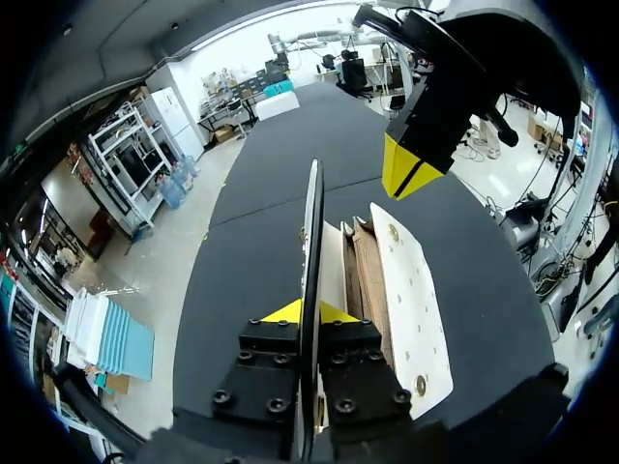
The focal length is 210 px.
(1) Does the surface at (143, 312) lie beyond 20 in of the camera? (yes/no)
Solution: yes
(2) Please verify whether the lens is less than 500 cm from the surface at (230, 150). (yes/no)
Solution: yes
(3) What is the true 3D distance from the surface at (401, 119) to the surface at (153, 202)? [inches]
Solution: about 160.6 in
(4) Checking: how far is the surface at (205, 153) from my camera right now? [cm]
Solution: about 438.2 cm
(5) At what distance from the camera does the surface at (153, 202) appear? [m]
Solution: about 2.927 m
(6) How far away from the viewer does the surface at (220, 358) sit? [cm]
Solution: about 28.3 cm
